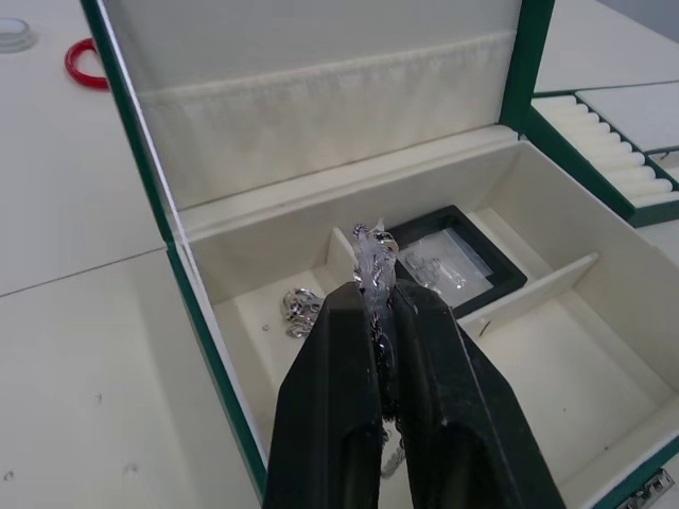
(1) Distance of the surface at column 340, row 314 from the lens (cm)? Round it. Don't use digits.
Solution: eight centimetres
(2) Give me the depth of the surface at column 637, row 100. Measure in cm. Round it. Don't use digits.
Solution: forty centimetres
(3) Depth reading at the surface at column 313, row 19 (cm)? Round it. Don't use digits.
Solution: nineteen centimetres
(4) Depth reading at the surface at column 655, row 226 (cm)? Round it. Don't use digits.
Solution: thirty-two centimetres
